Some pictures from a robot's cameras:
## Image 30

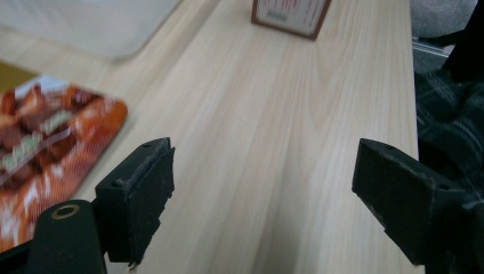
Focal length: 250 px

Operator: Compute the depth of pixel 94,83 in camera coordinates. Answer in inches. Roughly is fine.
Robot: About 7 inches
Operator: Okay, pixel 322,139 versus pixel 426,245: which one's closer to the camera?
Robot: Pixel 426,245
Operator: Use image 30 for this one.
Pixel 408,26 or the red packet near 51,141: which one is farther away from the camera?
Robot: Pixel 408,26
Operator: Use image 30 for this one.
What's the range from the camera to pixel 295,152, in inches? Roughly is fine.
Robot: About 6 inches
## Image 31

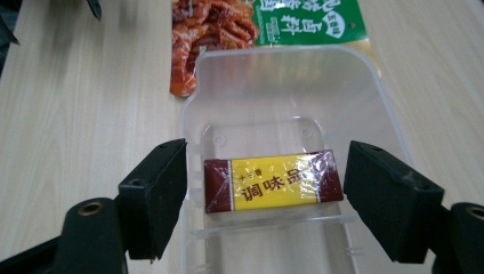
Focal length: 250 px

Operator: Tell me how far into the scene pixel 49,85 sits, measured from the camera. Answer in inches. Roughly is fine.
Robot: About 11 inches
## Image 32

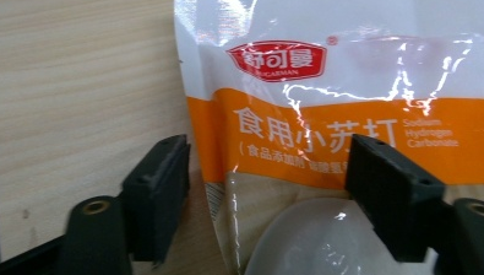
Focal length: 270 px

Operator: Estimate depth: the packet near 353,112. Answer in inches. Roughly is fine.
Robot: About 4 inches
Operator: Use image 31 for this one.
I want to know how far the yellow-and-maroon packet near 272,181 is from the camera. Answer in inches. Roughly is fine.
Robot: About 4 inches
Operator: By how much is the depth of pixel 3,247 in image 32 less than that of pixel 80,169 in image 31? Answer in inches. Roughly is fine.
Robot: 5 inches
